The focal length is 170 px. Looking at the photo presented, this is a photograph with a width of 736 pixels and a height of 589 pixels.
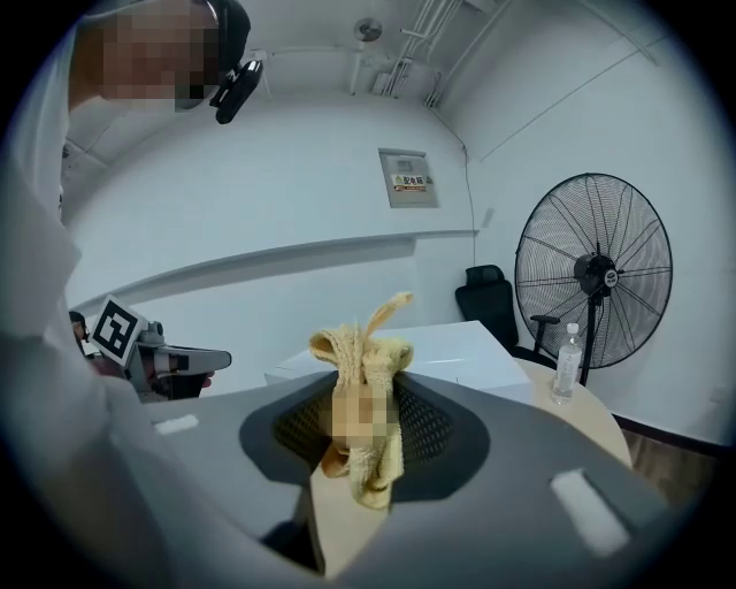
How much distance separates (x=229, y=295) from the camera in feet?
3.668

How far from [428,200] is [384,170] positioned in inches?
17.16

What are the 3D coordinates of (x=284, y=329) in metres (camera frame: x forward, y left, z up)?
(1.205, 0.620, -0.301)

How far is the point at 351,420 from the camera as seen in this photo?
0.081 meters

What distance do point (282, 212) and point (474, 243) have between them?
1.598 meters

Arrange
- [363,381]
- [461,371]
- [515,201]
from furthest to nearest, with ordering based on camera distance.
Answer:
[515,201]
[461,371]
[363,381]

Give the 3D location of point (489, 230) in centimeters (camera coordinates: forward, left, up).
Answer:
(131.2, -107.2, 51.7)

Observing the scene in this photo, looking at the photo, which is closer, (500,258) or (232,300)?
(232,300)

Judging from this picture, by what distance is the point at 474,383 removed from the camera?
0.188m

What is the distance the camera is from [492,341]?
0.955 feet

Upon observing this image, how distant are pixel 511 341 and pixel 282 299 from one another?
5.988ft

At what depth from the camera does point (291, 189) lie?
1.078 m

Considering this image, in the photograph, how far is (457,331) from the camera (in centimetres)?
39.1

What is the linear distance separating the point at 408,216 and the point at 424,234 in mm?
193

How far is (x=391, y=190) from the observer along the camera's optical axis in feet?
4.135

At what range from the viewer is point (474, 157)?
1.257 meters

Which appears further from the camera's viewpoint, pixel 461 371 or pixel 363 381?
pixel 461 371

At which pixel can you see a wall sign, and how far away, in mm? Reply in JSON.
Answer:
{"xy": [408, 176], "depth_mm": 1294}
